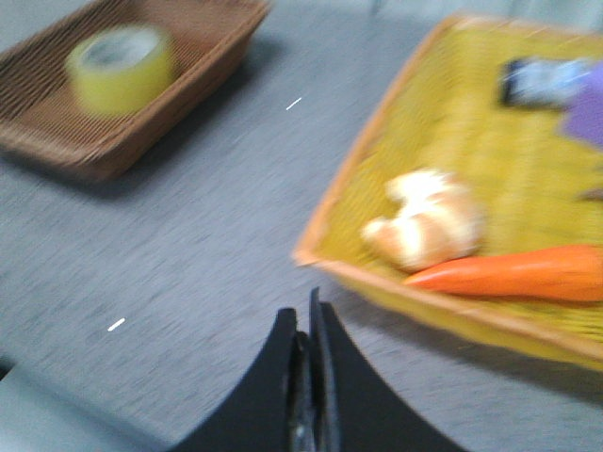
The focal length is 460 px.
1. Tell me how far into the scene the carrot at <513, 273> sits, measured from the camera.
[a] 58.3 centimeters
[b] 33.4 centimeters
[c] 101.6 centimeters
[b]
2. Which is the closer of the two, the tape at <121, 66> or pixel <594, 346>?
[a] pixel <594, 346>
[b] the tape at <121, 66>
[a]
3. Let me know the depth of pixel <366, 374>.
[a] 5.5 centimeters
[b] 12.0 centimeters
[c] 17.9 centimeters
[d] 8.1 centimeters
[d]
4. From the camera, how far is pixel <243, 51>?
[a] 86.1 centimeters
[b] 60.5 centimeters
[b]
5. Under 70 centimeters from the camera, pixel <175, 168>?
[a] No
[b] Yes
[b]
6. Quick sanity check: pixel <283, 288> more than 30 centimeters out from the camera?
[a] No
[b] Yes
[b]
